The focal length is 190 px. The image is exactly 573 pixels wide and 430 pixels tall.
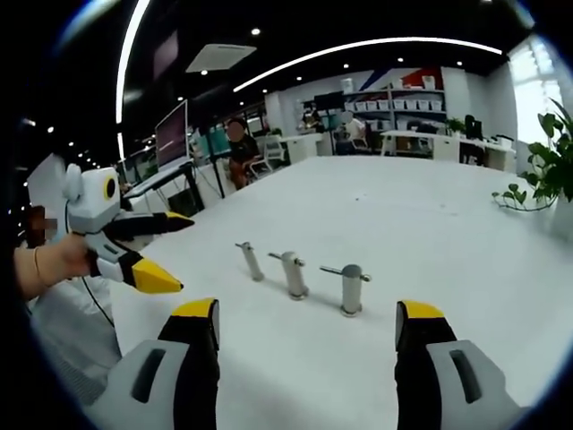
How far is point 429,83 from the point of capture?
9.708ft

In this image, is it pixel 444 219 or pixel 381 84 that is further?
pixel 381 84

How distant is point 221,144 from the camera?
165.4cm

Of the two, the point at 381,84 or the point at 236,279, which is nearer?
the point at 236,279

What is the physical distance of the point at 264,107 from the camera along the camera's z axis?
5430 millimetres

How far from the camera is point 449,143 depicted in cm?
182.2

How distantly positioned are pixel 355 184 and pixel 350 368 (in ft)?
1.67

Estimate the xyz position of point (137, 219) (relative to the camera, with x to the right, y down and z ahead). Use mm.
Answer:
(-222, 0, 191)

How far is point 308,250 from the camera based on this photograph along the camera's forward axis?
31.5cm

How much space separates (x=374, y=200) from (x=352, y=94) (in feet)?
17.58

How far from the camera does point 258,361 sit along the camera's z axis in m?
0.15

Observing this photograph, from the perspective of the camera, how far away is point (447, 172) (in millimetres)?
564

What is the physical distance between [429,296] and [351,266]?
0.12 m

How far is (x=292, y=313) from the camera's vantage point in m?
0.21

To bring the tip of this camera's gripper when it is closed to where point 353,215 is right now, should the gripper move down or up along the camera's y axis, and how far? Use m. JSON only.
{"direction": "up", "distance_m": 0.069}

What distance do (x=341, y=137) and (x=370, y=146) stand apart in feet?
2.31

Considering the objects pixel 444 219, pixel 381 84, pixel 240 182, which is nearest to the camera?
pixel 444 219

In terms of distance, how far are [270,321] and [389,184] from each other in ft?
1.67

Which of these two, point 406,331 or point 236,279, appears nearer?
point 406,331

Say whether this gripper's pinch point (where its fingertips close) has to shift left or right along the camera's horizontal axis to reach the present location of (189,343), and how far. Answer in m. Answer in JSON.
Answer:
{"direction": "left", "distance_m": 0.051}

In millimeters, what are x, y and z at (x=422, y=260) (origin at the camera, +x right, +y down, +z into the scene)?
(185, 62, 236)

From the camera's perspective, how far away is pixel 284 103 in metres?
5.34

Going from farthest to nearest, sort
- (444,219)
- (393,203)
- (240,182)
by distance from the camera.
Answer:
1. (240,182)
2. (393,203)
3. (444,219)

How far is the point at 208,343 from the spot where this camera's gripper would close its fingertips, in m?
0.08

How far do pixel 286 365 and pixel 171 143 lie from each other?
831mm

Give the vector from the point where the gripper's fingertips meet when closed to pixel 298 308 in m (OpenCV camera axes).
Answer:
(-0.004, 0.047, 0.087)

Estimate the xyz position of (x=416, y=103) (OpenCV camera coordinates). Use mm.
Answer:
(2965, -2894, 3406)
